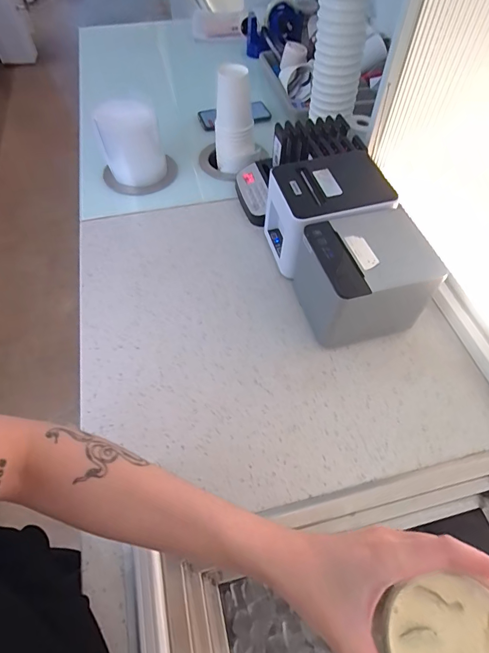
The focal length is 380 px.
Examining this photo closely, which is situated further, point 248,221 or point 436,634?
point 248,221

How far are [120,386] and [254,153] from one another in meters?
0.537

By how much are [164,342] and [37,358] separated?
132.6cm

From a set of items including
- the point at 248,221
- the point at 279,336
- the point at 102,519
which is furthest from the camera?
the point at 248,221

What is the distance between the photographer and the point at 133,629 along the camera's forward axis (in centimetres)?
37.6

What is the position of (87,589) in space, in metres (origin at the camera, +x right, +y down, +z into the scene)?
(-0.161, 0.271, 0.389)

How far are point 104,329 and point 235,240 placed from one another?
0.274 metres

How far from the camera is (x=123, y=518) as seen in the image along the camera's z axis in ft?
0.921

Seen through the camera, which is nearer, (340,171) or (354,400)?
(354,400)

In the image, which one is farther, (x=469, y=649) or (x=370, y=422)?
(x=370, y=422)

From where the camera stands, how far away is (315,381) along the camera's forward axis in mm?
515

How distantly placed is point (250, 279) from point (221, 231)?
5.39 inches

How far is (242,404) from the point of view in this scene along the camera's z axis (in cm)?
49.9

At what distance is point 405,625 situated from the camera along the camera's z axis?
0.779ft

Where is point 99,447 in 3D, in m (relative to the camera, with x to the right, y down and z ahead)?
(-0.114, 0.096, 0.298)

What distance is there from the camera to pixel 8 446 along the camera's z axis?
267 millimetres

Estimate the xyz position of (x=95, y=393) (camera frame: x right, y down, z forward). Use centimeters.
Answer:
(-20.2, 9.1, 51.3)

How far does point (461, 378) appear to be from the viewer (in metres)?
0.525

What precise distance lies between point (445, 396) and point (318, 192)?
0.334m

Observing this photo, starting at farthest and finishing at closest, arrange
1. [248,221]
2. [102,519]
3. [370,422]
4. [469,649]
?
1. [248,221]
2. [370,422]
3. [102,519]
4. [469,649]

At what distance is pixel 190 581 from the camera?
41.2cm

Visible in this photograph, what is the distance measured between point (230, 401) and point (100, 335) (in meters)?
0.216

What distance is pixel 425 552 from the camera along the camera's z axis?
0.244 metres
